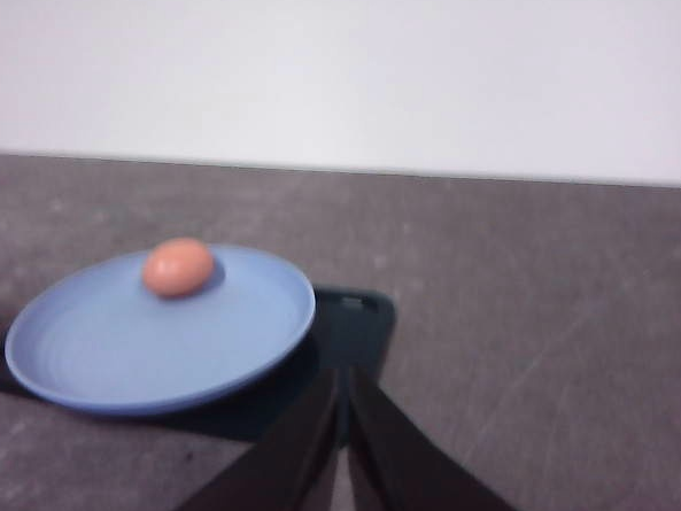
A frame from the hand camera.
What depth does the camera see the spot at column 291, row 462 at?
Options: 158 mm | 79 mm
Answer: 79 mm
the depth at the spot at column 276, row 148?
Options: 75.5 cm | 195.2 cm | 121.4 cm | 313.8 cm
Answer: 75.5 cm
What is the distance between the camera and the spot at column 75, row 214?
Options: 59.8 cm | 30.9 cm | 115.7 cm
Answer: 59.8 cm
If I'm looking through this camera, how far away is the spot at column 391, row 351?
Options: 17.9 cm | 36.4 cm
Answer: 36.4 cm
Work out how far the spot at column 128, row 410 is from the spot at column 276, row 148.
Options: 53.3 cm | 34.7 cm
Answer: 53.3 cm
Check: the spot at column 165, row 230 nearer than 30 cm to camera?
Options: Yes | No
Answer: No
